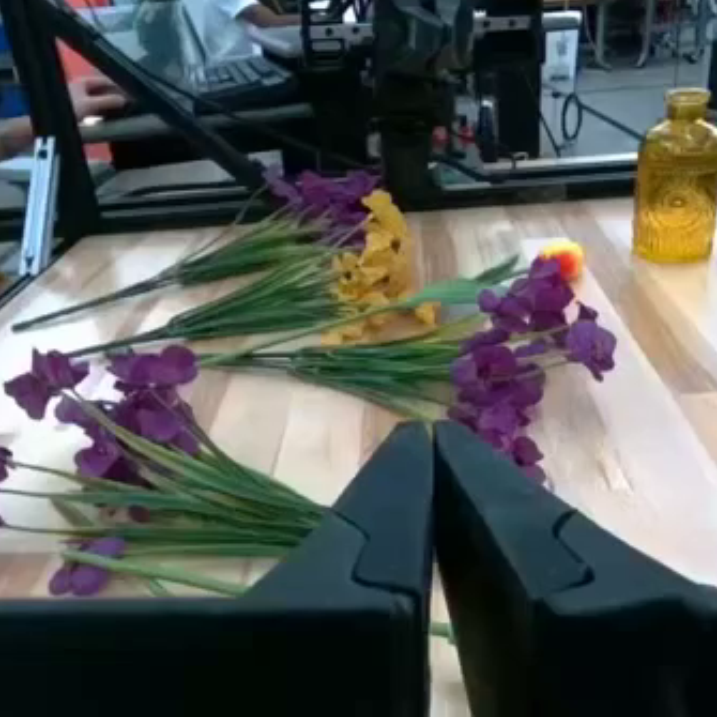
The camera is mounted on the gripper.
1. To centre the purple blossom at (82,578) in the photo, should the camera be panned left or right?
Left.
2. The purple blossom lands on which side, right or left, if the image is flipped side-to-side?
Right.
